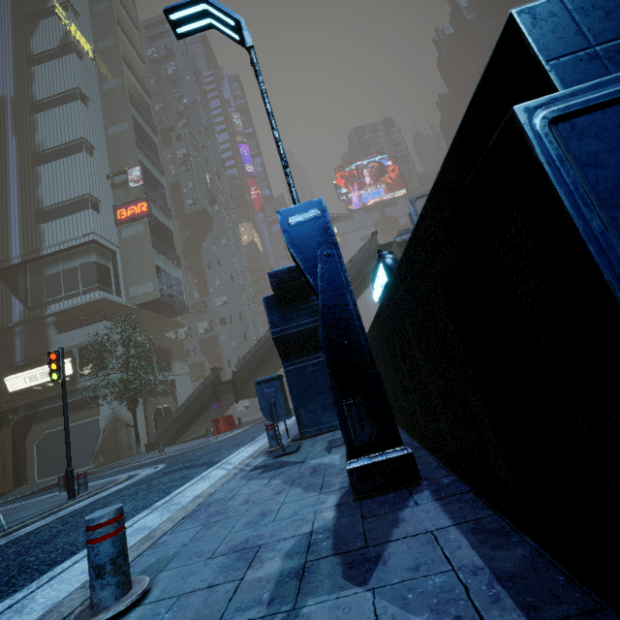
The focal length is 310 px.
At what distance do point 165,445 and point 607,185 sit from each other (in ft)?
79.5

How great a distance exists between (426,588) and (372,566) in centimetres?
37

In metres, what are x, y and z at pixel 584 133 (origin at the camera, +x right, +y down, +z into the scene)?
(0.77, -0.49, 0.87)

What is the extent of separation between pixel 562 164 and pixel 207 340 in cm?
4777

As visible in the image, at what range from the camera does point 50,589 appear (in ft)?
8.87

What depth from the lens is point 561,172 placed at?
85 centimetres

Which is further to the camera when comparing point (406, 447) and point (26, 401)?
point (26, 401)

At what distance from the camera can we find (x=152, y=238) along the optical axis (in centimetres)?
2925

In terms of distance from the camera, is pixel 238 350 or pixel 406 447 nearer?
pixel 406 447

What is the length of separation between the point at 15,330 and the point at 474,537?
3328 cm

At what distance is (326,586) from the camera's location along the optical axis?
5.57 ft

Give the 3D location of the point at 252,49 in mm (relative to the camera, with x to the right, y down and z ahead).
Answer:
(-784, -3537, 4215)

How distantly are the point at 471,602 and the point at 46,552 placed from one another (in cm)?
508

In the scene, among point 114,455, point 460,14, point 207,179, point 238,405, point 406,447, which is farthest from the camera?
point 460,14

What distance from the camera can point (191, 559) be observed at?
2.52 m

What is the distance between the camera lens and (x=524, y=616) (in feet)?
3.90

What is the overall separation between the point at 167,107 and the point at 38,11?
20238mm

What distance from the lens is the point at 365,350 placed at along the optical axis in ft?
9.99

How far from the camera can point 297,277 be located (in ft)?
23.7

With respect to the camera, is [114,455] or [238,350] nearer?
[114,455]

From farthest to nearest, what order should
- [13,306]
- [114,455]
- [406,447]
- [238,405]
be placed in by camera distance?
[238,405]
[13,306]
[114,455]
[406,447]

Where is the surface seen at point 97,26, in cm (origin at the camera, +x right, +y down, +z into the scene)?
(-2429, -3236, 3541)

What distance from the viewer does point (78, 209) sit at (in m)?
26.7
